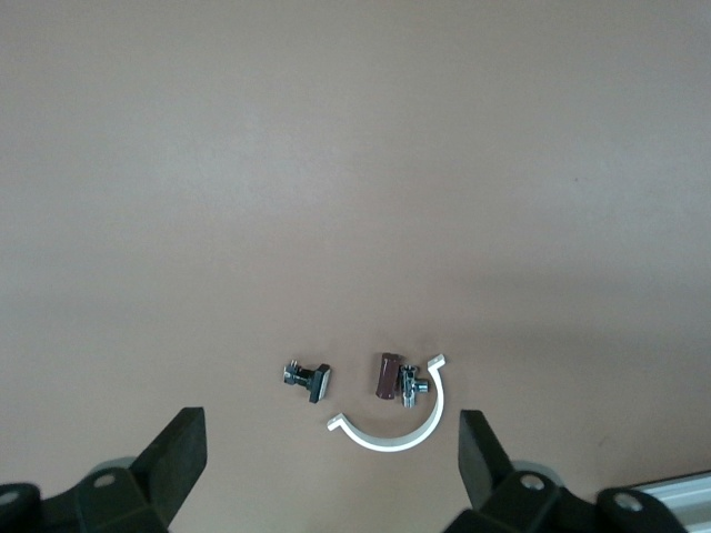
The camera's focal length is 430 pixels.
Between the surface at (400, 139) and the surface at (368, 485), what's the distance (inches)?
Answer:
20.4
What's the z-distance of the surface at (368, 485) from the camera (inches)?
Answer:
26.0
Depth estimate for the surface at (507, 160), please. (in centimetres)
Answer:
58.6
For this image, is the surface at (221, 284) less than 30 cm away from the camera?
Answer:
no
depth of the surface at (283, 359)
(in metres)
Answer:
0.643
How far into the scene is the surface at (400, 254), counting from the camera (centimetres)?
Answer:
61.2
